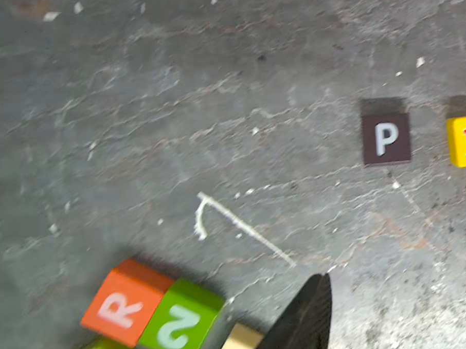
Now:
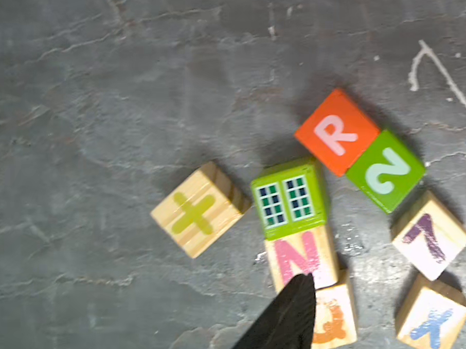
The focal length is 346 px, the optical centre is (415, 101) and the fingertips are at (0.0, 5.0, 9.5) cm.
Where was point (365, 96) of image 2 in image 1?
[156, 259]
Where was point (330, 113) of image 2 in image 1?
[112, 292]
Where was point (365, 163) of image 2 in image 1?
[155, 326]
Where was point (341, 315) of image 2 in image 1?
out of view
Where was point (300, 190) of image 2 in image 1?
out of view
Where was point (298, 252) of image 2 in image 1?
out of view
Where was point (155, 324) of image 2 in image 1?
out of view
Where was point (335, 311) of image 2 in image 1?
out of view
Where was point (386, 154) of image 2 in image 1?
[173, 312]
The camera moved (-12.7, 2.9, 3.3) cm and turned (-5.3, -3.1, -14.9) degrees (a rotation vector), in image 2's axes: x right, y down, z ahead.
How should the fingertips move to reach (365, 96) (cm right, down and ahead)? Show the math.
In image 1: (156, 259)
Lens distortion: small
With the camera's turn undone = (156, 259) rotated by (5.3, 3.1, 14.9) degrees = (165, 153)
Disparity in x = 165 - 365 = -200 px
Pixels from centre = 165 - 415 = -250 px
Depth = (focal length · move right - pixels from centre · move ahead) / disparity = (346 · (-12.7) - (-250) · 3.3) / (-200) = (-4394.2 - (-825)) / (-200) = -3569.2 / (-200) = 17.8 cm
Right of the camera = (x - centre x) · depth / focal length = (365 - 415) · 17.8 / 346 = -2.6 cm
Down from the camera = (y - centre y) · depth / focal length = (96 - 101) · 17.8 / 346 = -0.3 cm
From the fingertips = (right, down, depth) - fingertips = (-2.6, -0.3, 17.8) - (0.0, 5.0, 9.5) = (-2.6, -5.3, 8.3) cm
Is that point where the fingertips would close? no
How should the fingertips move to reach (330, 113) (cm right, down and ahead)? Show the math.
In image 1: (112, 292)
Lens distortion: small
With the camera's turn undone = (112, 292) rotated by (5.3, 3.1, 14.9) degrees = (122, 171)
Disparity in x = 122 - 330 = -208 px
Pixels from centre = 122 - 415 = -293 px
Depth = (focal length · move right - pixels from centre · move ahead) / disparity = (346 · (-12.7) - (-293) · 3.3) / (-208) = (-4394.2 - (-966.9)) / (-208) = -3427.3 / (-208) = 16.5 cm
Right of the camera = (x - centre x) · depth / focal length = (330 - 415) · 16.5 / 346 = -4.1 cm
Down from the camera = (y - centre y) · depth / focal length = (113 - 101) · 16.5 / 346 = 0.6 cm
From the fingertips = (right, down, depth) - fingertips = (-4.1, 0.6, 16.5) - (0.0, 5.0, 9.5) = (-4.1, -4.4, 7.0) cm
Is that point where the fingertips would close? no
